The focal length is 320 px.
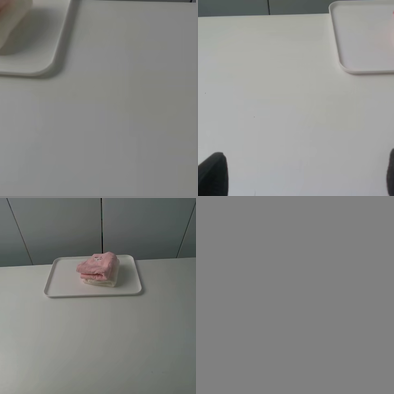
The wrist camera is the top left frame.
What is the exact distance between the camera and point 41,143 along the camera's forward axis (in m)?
0.43

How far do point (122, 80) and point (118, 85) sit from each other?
13mm

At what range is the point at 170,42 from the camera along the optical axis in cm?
56.2

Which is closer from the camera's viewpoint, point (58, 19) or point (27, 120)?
point (27, 120)

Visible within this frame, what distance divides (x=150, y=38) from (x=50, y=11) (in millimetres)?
201

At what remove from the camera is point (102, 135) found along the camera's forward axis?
1.452ft

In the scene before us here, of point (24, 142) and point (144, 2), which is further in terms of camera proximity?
point (144, 2)

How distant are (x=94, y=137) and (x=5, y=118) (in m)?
0.13

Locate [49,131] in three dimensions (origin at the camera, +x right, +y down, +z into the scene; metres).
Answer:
(-0.066, 0.046, 0.447)

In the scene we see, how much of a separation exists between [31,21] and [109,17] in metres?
0.15

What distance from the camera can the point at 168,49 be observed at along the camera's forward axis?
552 mm

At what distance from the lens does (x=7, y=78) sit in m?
0.51

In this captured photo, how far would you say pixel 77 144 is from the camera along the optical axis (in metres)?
0.43

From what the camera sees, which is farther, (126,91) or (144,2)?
(144,2)

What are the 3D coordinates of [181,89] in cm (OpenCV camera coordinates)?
(12.7, -1.3, 49.5)

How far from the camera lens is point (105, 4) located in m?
0.64

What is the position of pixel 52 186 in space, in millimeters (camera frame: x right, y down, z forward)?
(-54, 107, 396)

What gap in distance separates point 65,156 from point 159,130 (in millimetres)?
133

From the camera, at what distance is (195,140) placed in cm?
43.8

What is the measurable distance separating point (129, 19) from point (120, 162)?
299mm

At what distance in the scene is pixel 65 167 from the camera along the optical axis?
41.3cm
